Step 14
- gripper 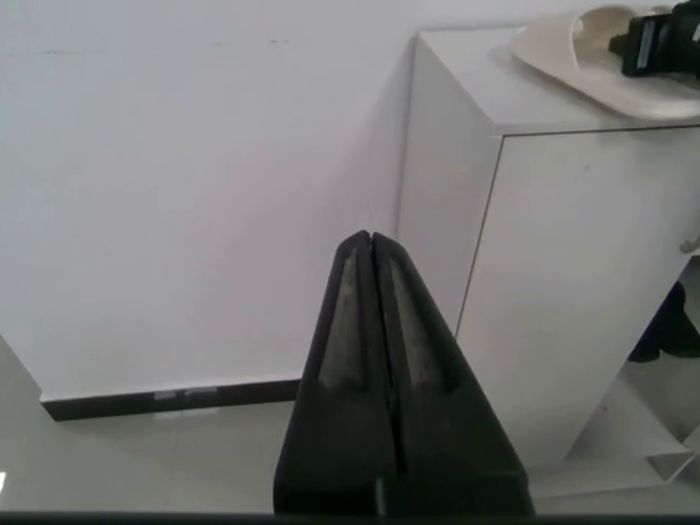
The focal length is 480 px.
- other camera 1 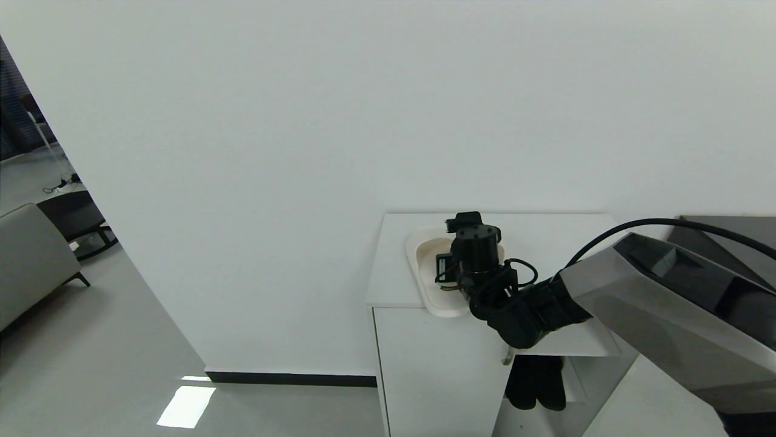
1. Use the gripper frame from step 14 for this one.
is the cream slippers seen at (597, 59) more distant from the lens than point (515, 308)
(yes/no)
no
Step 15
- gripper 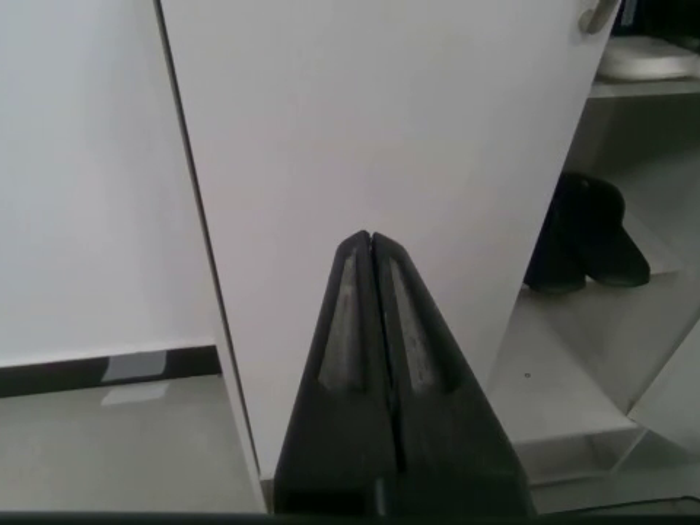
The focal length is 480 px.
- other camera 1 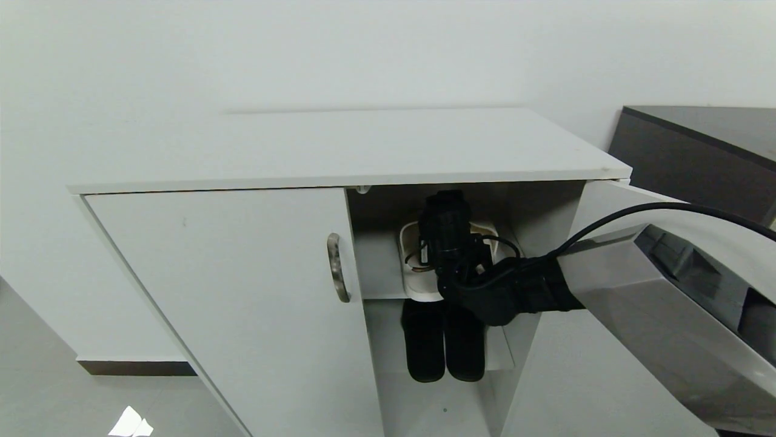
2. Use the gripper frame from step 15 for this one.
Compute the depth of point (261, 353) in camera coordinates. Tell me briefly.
Roughly 523 millimeters.
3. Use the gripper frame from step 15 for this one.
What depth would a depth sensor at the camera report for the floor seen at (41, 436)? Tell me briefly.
About 765 millimeters.
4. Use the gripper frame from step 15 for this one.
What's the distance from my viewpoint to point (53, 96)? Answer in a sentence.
I'd say 532 millimeters.
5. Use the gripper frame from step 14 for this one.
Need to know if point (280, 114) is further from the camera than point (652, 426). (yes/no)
no
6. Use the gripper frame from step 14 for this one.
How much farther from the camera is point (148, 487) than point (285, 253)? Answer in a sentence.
Point (148, 487) is 127 millimeters farther back.
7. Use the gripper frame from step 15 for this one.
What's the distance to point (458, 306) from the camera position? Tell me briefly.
511 millimeters, roughly.
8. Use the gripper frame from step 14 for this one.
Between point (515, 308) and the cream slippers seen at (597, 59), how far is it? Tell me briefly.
Roughly 280 millimeters in a straight line.
